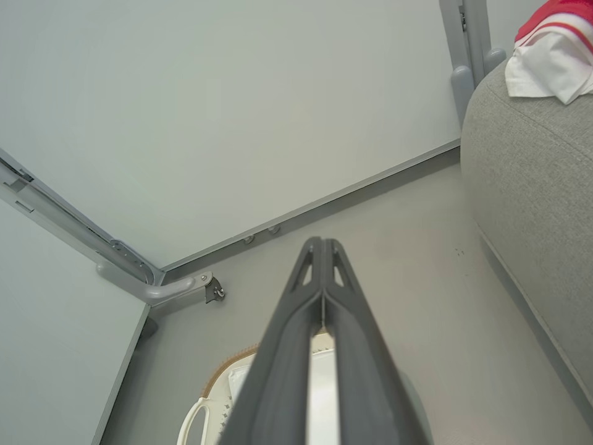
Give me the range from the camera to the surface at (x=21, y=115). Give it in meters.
It's 0.70 m away.
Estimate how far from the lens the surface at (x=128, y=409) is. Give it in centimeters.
It's roughly 77 cm from the lens.
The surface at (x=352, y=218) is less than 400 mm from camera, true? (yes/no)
No.
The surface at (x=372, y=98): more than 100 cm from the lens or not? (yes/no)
No.
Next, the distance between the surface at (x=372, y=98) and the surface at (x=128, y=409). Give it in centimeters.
98 cm or so.
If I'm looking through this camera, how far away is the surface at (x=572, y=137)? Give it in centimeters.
That's 24 cm.
